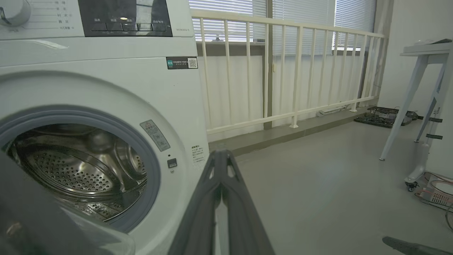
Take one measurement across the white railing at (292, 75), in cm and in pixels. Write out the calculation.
Actual size ~ 91.9 cm
Opposite edges: (288, 20), (296, 127)
Size in the image = sqrt((296 - 288)**2 + (127 - 20)**2) = 107 px
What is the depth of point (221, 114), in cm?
141.0
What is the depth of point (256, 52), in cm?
140.0
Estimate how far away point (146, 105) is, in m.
0.351
